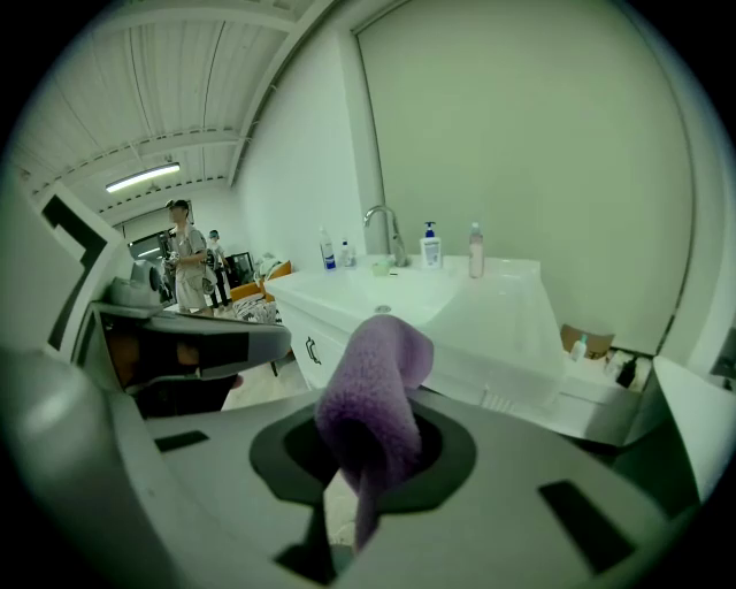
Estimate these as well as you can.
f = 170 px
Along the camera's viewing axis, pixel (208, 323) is 8.1 centimetres out.
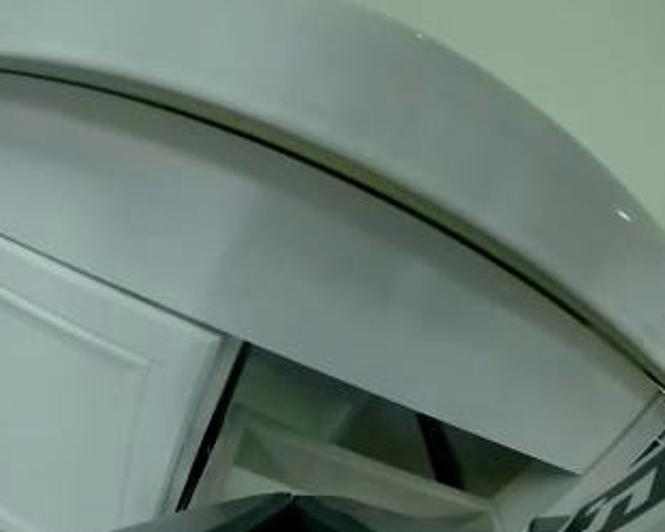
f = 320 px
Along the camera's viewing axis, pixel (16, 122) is 12.0 centimetres out.
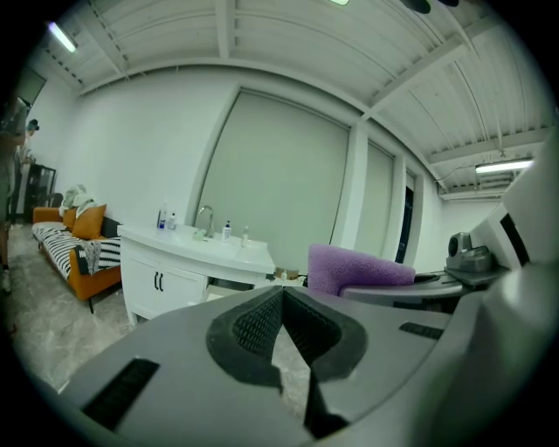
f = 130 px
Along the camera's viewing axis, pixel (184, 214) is 101.1 centimetres out.
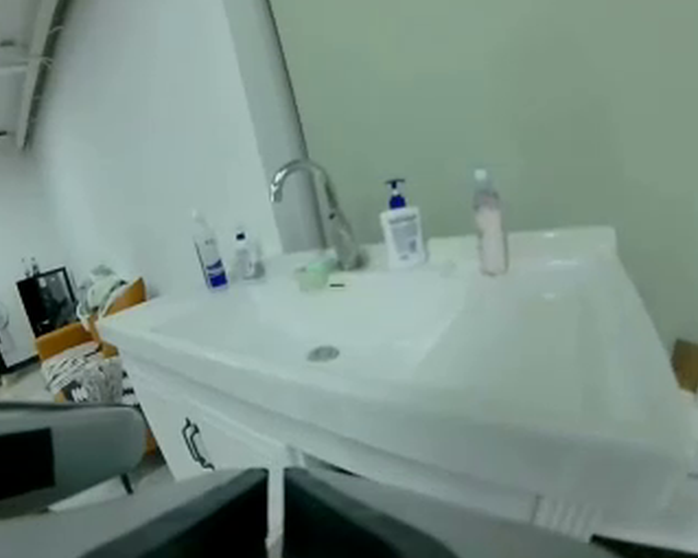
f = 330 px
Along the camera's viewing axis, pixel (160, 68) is 100.1 centimetres out.
